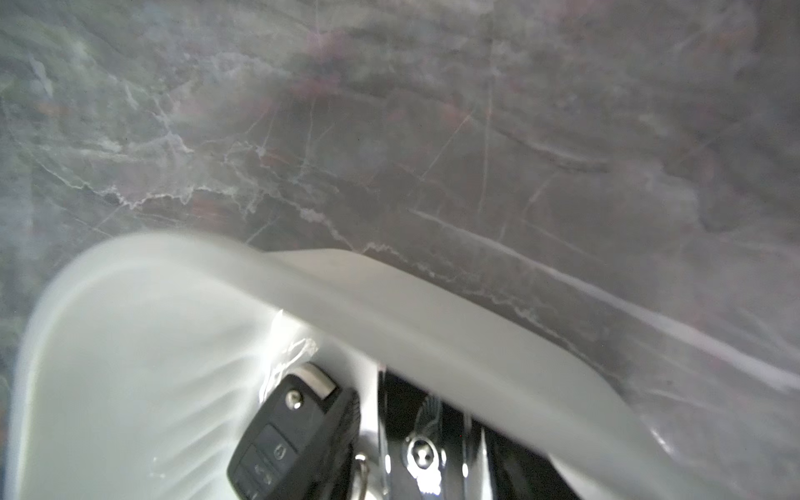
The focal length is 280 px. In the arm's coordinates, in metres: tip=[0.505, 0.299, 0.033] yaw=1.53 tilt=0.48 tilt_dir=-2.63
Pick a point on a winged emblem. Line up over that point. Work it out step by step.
Winged emblem: at (426, 446)
Spot straight below the gripper: (412, 403)
Offset right in the image ~ 0.006 m
Offset up in the image ~ -0.007 m
Image right, in the arm's axes = (cos(yaw), sin(yaw)) = (cos(1.53), sin(1.53)) = (0.041, 0.999)
Image up, in the arm's axes = (-sin(yaw), cos(yaw)) = (-0.999, 0.041)
Move = offset right * image right + offset up * image up = 0.006 * (0.041, 0.999) + (-0.007) * (-0.999, 0.041) = (0.007, 0.006) m
Target = tip + move = (0.505, 0.299) + (0.007, 0.006) = (0.512, 0.305) m
Distance to move = sqrt(0.007**2 + 0.006**2) = 0.009 m
Lined up before moving (within 0.02 m)? 0.009 < 0.02, so yes
